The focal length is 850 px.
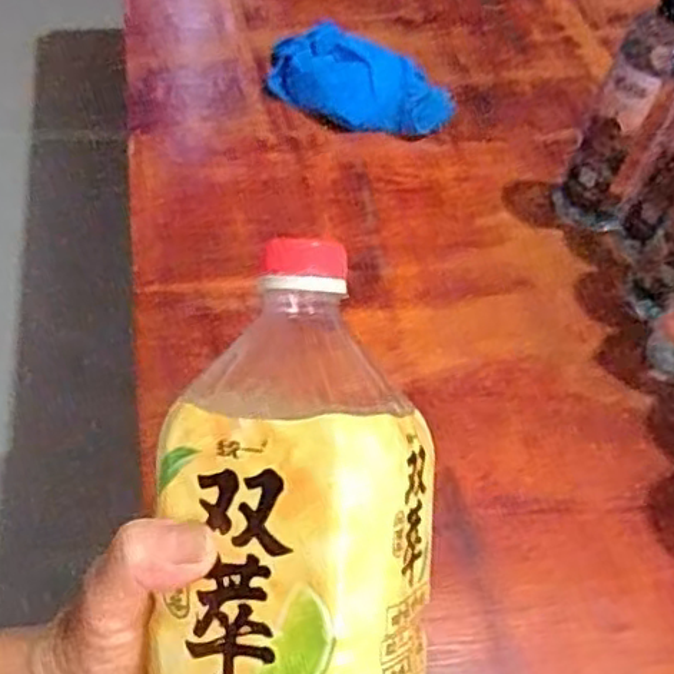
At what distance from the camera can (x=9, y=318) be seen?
1.26 metres

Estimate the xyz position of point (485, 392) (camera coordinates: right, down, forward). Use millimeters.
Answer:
(88, 36, 553)

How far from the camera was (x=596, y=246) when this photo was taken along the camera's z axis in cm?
67.0

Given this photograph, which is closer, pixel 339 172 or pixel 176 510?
pixel 176 510

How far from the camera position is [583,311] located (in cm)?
61.8

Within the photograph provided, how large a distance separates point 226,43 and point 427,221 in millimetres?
308

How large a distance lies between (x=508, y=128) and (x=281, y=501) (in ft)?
1.91

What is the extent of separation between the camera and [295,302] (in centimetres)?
29.7

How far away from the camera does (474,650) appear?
44.3 cm

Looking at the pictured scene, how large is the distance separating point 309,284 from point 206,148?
441 millimetres

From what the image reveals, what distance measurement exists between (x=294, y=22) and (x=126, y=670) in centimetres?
72.5

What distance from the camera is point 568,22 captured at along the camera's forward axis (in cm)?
91.9

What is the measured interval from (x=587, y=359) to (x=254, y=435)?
36.9cm

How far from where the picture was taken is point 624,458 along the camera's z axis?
1.769 feet

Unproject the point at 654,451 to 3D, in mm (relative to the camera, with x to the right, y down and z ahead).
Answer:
(185, 70, 547)

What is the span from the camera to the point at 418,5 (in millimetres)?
919

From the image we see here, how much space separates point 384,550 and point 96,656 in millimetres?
109

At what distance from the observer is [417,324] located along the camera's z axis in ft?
1.93

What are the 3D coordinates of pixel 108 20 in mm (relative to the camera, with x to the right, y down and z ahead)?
(-496, -676, 1778)
